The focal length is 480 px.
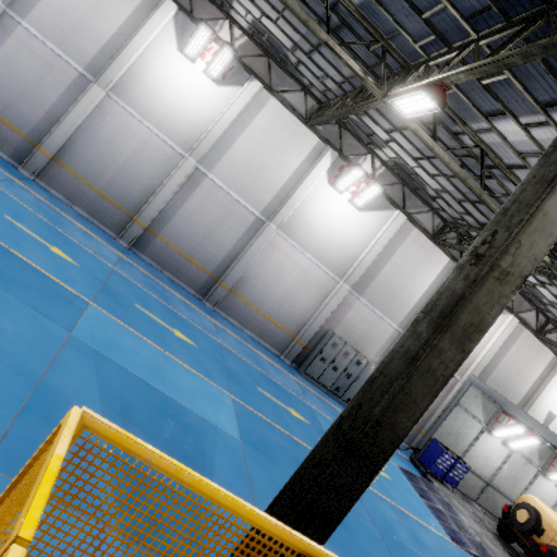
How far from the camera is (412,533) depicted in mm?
12860

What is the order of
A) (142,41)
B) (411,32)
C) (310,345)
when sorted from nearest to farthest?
(411,32) < (142,41) < (310,345)

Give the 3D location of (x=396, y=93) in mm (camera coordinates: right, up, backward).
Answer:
(2572, 4044, -9961)

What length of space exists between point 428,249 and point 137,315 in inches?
528

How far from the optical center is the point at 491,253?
4123 millimetres

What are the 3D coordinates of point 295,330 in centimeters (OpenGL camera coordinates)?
(78, -209, -2048)

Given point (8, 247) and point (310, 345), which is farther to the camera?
point (310, 345)

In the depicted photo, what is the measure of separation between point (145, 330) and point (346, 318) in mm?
10736

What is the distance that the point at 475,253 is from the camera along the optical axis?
4315 millimetres

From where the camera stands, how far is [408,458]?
2094cm

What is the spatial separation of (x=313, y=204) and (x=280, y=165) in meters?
2.09

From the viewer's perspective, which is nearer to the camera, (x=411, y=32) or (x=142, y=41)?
(x=411, y=32)

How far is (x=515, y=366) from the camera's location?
23.2 m

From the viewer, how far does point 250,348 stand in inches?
719

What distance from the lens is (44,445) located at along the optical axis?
107 inches

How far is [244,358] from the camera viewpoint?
16322mm

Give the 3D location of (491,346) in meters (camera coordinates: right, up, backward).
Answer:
(10.09, -3.14, -22.38)

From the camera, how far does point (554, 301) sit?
20.1 m

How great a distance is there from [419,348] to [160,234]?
1557 centimetres

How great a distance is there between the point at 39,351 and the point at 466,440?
61.6 ft

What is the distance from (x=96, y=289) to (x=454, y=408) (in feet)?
51.0

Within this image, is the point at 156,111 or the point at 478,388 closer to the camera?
the point at 156,111

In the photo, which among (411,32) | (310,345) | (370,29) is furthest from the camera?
(310,345)
